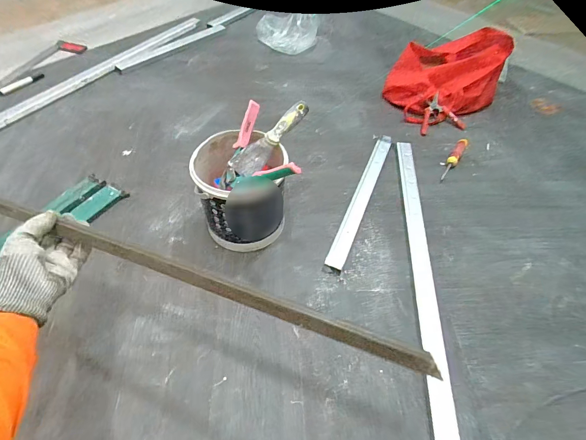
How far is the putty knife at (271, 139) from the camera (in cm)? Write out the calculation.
Edge pixels: (234, 175), (308, 110)
Real span parallel to the image plane: about 19.3 cm
Span in the image = sqrt((308 - 234)^2 + (175 - 110)^2) = 98 px
Focal length: about 340 px
Distance from the camera = focal length * real span / span in the image = 340 * 19.3 / 98 = 67.0 cm
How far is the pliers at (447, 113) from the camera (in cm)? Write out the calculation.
Edge pixels: (421, 124), (465, 124)
Real span parallel to the image plane: about 13.4 cm
Span in the image = 465 - 421 = 44 px
Distance from the camera = focal length * real span / span in the image = 340 * 13.4 / 44 = 103.5 cm
